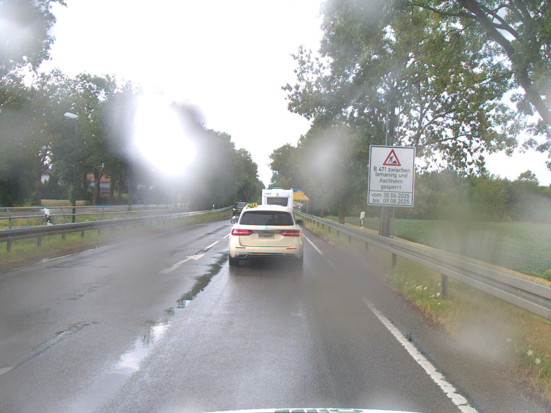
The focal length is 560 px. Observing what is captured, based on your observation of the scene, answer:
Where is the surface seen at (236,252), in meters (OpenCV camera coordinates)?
(-0.90, 1.01, 12.81)

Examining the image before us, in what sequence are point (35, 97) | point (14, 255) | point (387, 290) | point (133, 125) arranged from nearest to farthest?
point (387, 290)
point (14, 255)
point (35, 97)
point (133, 125)

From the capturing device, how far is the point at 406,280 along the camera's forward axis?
1047 cm

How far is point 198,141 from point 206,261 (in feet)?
184

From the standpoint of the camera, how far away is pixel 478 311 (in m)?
7.94

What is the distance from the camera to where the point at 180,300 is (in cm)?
889

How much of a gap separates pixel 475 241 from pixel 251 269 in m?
36.6

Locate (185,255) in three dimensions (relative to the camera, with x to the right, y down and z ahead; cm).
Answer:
(-265, 138, 1644)

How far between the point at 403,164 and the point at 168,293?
1651 cm

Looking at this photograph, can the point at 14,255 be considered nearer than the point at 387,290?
No

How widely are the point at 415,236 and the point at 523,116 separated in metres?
33.2

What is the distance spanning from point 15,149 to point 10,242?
126 ft

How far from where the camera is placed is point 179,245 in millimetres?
20725

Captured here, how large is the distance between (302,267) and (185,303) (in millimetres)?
5185

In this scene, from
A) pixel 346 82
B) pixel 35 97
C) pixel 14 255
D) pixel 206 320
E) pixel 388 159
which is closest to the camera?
pixel 206 320

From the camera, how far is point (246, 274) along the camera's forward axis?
12.5 m

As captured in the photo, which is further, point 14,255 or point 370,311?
point 14,255

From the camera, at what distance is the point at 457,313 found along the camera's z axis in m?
7.40

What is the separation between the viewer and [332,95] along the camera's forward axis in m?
28.9

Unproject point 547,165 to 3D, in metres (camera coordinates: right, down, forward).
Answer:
(7.96, -1.14, 16.07)

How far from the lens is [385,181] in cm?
2402

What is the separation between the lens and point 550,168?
647 inches

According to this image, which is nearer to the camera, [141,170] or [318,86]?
[318,86]
